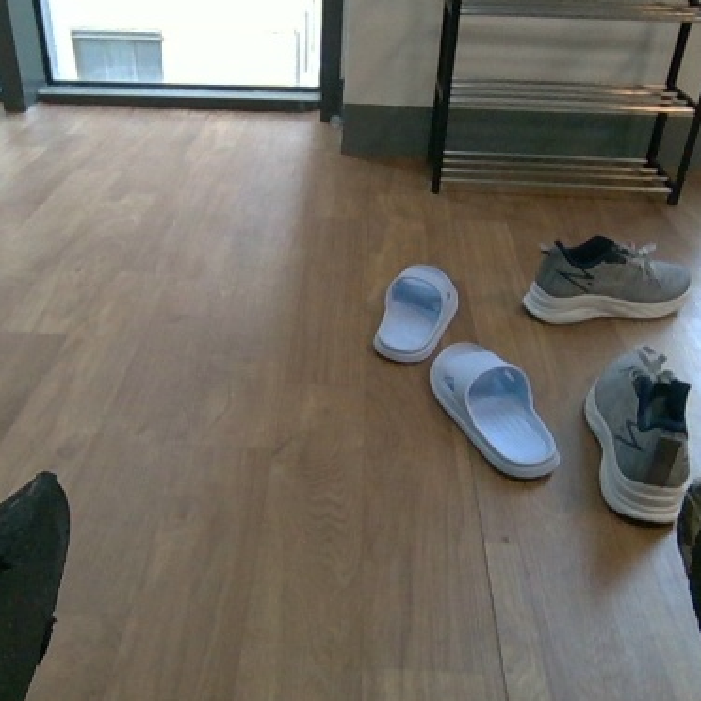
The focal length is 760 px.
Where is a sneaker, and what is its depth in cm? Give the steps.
Position in the image: (594, 279)
Edge pixels: (534, 282), (688, 273)
Span in the image = √((688 − 534)² + (282 − 273)²) = 154 px
Real span ≈ 23.5 cm
Distance from the camera = focal length × real span / span in the image = 760 × 23.5 / 154 = 116.0 cm
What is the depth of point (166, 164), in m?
1.677
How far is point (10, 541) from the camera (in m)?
0.083
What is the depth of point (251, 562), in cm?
73.7
